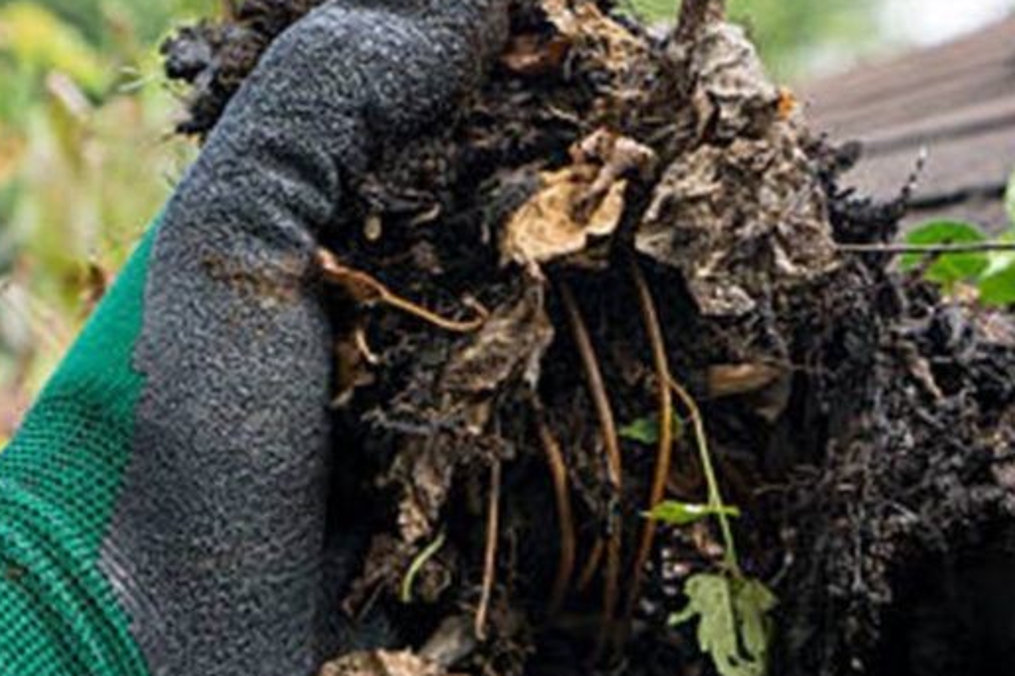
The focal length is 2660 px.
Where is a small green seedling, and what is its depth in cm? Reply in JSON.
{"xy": [722, 584], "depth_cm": 48.9}
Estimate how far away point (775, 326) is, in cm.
49.1
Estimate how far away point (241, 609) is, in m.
0.477
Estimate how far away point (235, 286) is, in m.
0.486
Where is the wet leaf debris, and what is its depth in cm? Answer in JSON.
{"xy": [629, 357], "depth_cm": 49.8}
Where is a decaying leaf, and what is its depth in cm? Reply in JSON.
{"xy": [734, 172], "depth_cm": 48.8}
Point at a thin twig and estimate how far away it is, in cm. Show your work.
Position in the image: (659, 440)
Endpoints: (631, 617), (635, 259)
Size in the image = √((635 − 631)² + (617 − 259)²) = 358 px
True size ≈ 6.6 cm
Depth = focal length × true size ÷ size in the image = 2660 × 6.6 ÷ 358 = 49.0 cm
